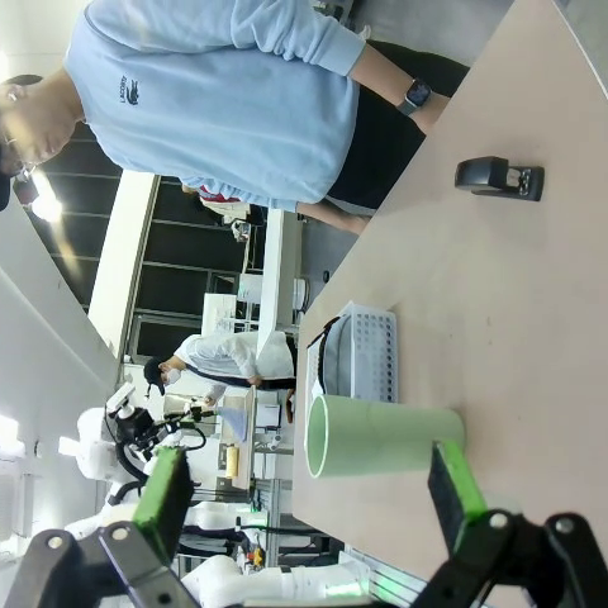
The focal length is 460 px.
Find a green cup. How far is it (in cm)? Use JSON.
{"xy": [354, 437], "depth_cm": 42.4}
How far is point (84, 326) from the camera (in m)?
4.433
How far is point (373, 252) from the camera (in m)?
0.818
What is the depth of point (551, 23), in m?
0.323
